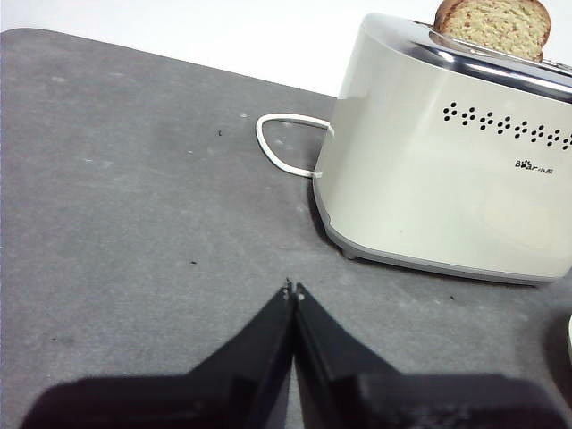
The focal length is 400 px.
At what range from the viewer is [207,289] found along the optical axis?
0.295m

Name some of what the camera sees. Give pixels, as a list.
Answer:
- white cable (268,154)

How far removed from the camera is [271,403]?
0.089 m

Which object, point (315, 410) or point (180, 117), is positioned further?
point (180, 117)

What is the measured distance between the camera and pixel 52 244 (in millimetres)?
294

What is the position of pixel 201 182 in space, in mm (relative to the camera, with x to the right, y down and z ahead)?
(-92, -33, 411)

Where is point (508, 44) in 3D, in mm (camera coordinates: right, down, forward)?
(186, -147, 351)

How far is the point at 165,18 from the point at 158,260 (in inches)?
21.63

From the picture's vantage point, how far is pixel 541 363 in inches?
12.44

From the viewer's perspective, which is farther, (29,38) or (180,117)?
(29,38)

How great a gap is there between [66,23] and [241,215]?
55.7 cm

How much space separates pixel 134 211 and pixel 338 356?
0.301 metres

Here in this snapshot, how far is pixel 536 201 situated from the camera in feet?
1.048

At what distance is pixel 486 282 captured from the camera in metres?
0.388

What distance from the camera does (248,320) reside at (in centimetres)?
28.1

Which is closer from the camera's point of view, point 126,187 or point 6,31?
point 126,187

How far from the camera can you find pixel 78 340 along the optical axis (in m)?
0.239

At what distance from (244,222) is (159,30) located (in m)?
0.502
